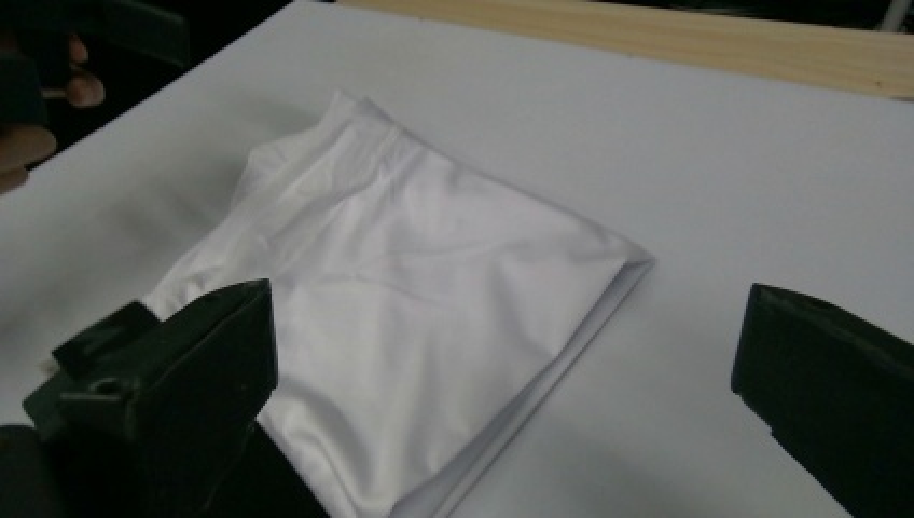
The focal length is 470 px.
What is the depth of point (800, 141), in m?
0.221
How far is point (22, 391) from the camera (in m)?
0.249
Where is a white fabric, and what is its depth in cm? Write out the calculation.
Pixel: (449, 285)
Opposite edges: (274, 436), (477, 173)
Apparent size = sqrt((477 - 274)^2 + (436 - 173)^2) = 332 px
Actual size: about 16.2 cm
Distance = focal length * actual size / apparent size = 470 * 16.2 / 332 = 22.9 cm
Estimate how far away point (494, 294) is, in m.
0.208
